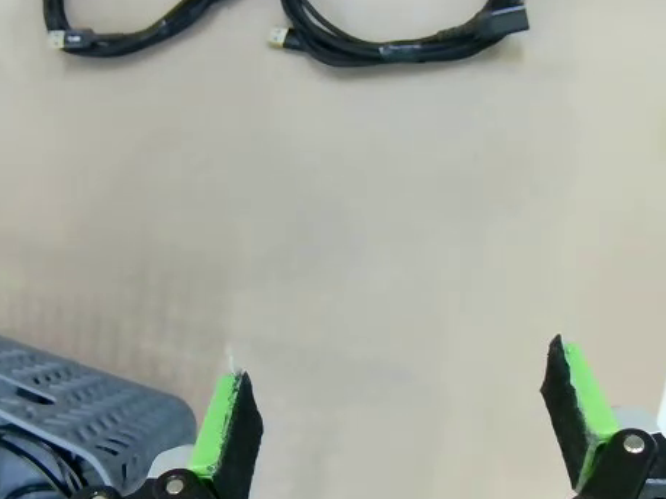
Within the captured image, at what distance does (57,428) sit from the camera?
225 millimetres

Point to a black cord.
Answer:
(0, 477)

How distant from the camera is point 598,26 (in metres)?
0.30

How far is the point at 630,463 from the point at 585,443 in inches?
0.70

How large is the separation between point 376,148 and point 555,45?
5.38 inches

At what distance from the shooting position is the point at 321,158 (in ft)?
1.06

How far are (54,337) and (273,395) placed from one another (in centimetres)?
17.3

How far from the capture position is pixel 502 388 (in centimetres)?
30.9

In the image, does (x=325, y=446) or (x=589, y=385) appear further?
(x=325, y=446)

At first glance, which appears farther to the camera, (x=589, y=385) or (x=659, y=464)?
(x=589, y=385)

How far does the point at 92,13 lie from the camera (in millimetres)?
345

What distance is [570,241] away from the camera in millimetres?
303

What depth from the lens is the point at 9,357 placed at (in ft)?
1.03

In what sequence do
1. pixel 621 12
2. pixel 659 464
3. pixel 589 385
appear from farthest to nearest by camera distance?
pixel 621 12
pixel 589 385
pixel 659 464

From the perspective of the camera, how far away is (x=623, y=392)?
298 mm

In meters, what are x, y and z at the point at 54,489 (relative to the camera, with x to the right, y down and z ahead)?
(-0.217, 0.188, 0.341)

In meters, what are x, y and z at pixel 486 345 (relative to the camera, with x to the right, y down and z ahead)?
(0.094, 0.059, 0.310)

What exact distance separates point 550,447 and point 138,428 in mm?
254
